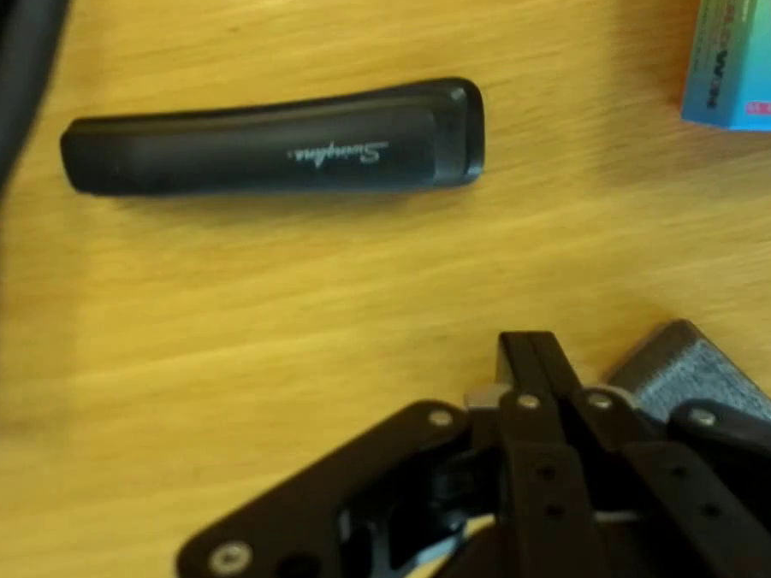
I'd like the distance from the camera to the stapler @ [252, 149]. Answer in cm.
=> 22.9 cm
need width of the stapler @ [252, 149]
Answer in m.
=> 0.034 m
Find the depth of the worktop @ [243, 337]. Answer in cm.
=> 30.7 cm
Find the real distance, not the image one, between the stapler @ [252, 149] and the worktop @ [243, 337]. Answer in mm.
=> 109 mm
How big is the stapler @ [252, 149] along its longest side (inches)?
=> 6.5 in
